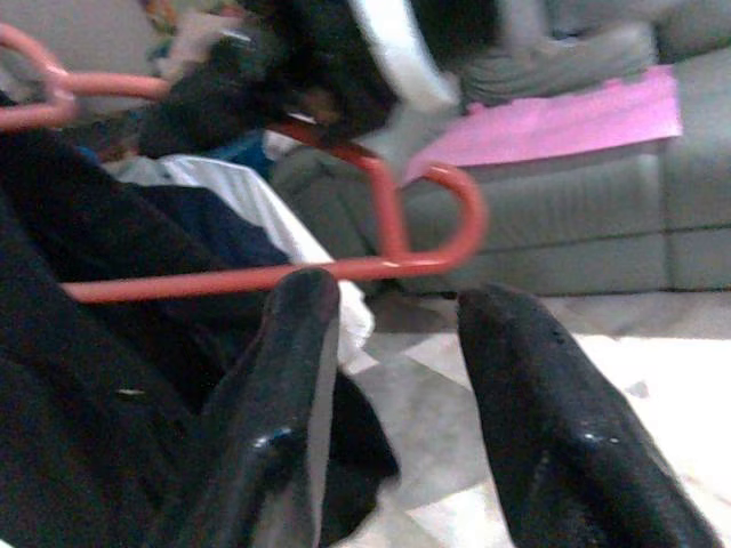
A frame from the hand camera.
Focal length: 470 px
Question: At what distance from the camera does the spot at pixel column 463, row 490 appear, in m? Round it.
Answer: Approximately 0.89m

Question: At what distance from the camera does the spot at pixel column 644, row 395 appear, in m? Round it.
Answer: Approximately 0.89m

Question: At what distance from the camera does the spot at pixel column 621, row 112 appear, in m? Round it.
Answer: Approximately 0.93m

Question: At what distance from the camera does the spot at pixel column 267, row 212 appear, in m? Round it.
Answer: Approximately 0.93m

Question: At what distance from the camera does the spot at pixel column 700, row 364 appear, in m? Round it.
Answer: Approximately 0.90m

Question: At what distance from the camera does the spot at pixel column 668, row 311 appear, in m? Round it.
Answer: Approximately 1.00m

